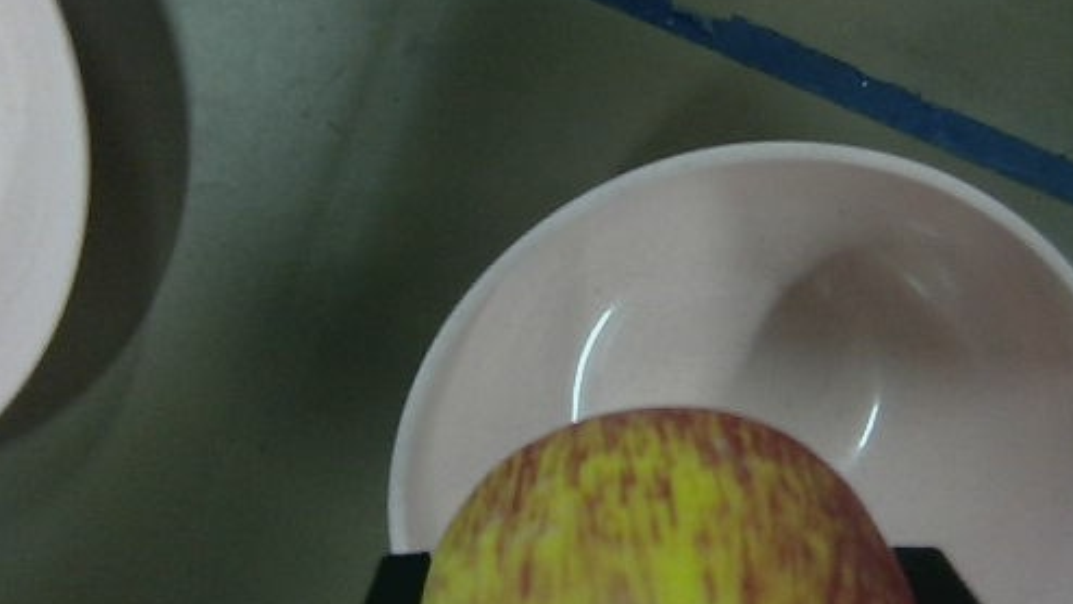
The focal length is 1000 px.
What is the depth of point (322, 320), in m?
0.261
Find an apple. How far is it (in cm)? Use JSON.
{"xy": [663, 579], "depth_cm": 11.5}
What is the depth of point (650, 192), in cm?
18.8
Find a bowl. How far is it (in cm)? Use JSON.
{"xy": [846, 296], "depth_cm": 25.8}
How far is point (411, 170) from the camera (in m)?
0.252
